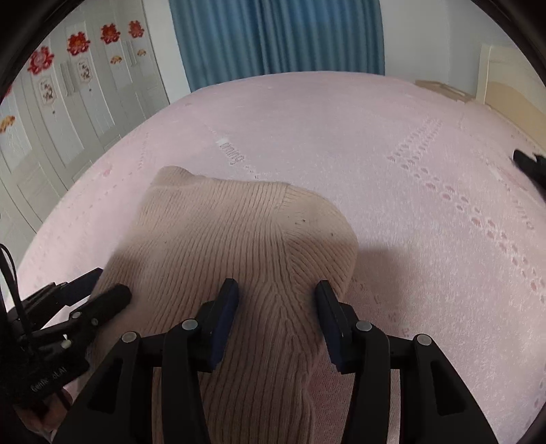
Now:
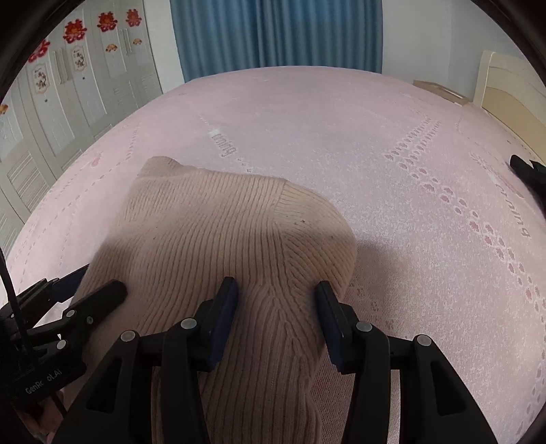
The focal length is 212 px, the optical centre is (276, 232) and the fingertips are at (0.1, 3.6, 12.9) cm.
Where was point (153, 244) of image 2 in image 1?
[163, 248]
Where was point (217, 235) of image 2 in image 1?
[223, 238]
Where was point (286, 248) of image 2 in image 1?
[287, 246]
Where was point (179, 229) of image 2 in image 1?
[188, 234]
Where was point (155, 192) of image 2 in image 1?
[167, 200]
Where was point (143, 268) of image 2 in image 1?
[152, 271]
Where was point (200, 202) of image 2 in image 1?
[208, 208]
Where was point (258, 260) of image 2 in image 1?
[262, 259]
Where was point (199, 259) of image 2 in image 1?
[204, 261]
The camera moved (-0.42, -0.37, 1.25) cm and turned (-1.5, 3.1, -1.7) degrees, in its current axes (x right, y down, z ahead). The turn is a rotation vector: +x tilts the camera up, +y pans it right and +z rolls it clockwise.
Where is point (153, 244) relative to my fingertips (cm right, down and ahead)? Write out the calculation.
Match in image 1: (163, 248)
Lens distortion: too large to triangulate
Depth by eye ≈ 13.6 cm
Right of the camera ≈ -9.1 cm
Down from the camera ≈ 0.9 cm
Offset = (right, down, depth) - fingertips = (-9.1, 0.9, 13.6) - (0.1, 3.6, 12.9) = (-9.2, -2.7, 0.7) cm
If I closed now, would that point be between the fingertips? no
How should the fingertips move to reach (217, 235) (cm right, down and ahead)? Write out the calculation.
Match in image 1: (223, 238)
Lens distortion: small
With the camera's turn undone = (223, 238) rotated by (1.5, -3.1, 1.7) degrees = (211, 231)
Parallax in x = 211 - 217 = -6 px, too small to triangulate
Depth by eye ≈ 13.8 cm
Right of the camera ≈ -4.0 cm
Down from the camera ≈ 0.2 cm
Offset = (right, down, depth) - fingertips = (-4.0, 0.2, 13.8) - (0.1, 3.6, 12.9) = (-4.1, -3.4, 0.9) cm
If I closed now, would that point be between the fingertips? no
